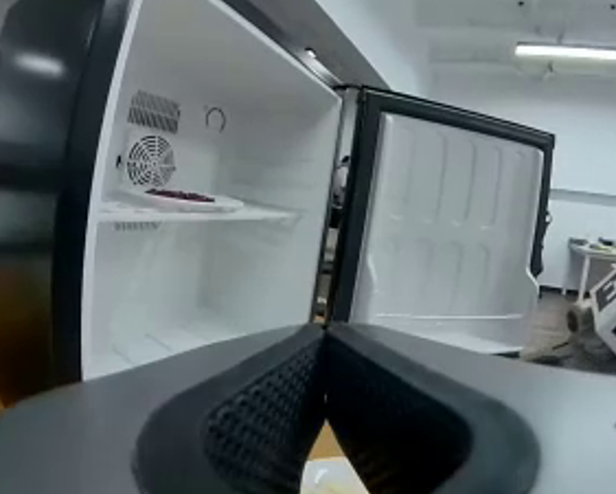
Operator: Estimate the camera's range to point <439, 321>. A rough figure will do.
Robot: 58 centimetres
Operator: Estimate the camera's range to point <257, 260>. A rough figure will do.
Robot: 58 centimetres
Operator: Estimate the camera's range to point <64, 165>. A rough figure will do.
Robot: 18 centimetres
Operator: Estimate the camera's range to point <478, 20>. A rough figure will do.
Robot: 319 centimetres
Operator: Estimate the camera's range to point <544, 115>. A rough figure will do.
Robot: 374 centimetres
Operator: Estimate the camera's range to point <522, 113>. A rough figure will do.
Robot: 387 centimetres
